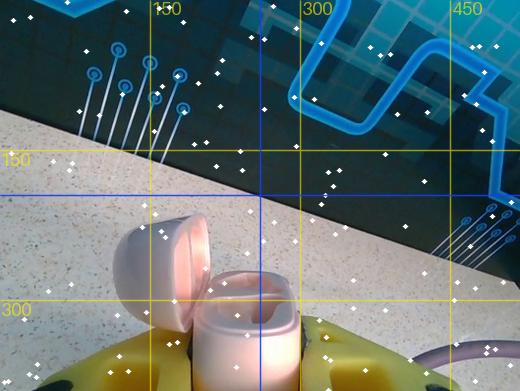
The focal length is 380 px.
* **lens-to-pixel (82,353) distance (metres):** 0.291
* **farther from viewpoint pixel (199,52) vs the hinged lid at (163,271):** pixel (199,52)
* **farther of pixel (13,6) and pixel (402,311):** pixel (402,311)
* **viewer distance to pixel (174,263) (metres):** 0.073
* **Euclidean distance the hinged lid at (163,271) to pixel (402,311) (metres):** 0.527
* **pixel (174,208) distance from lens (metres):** 0.465
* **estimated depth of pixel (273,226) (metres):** 0.534
